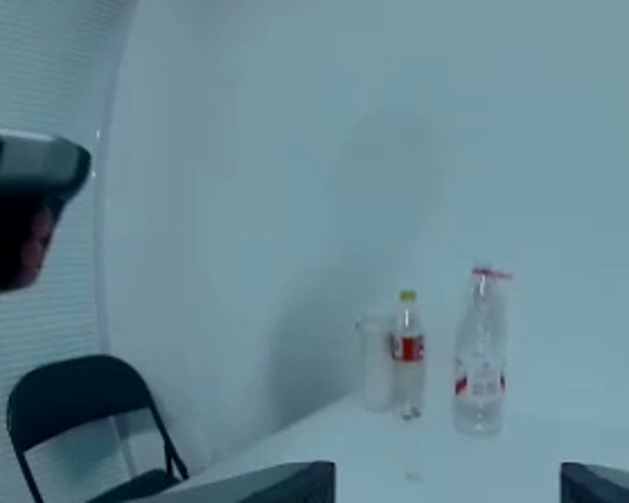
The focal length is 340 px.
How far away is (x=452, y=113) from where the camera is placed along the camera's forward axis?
2.041ft

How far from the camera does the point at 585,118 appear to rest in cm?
44.7

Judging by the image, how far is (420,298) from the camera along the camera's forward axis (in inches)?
25.60

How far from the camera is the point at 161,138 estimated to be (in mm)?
1241

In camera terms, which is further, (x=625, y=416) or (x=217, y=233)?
(x=217, y=233)

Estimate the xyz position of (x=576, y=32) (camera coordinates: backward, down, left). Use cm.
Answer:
(-45.4, -43.5, -43.2)

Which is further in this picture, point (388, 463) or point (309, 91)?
point (309, 91)

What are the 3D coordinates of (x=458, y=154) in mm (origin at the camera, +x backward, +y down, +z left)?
(-610, -195, -264)

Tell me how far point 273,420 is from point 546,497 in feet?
2.554

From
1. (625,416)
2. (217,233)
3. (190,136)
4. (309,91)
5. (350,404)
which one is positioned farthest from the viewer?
(190,136)

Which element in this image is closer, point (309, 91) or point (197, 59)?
point (309, 91)

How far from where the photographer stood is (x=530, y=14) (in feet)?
1.688

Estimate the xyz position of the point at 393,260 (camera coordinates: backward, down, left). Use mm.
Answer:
(-699, 17, -160)

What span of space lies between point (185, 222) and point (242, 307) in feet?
1.395

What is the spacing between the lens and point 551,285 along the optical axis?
1.583ft

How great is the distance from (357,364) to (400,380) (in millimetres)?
144

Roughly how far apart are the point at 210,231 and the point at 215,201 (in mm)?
91

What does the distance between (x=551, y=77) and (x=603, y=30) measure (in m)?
0.140

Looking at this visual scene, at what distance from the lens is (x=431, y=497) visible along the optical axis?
0.351 metres

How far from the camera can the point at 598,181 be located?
0.431 metres

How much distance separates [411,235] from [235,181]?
1.996 feet

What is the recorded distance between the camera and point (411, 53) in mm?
692

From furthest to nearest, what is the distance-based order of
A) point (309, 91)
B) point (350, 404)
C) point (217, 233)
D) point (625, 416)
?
point (217, 233)
point (309, 91)
point (350, 404)
point (625, 416)
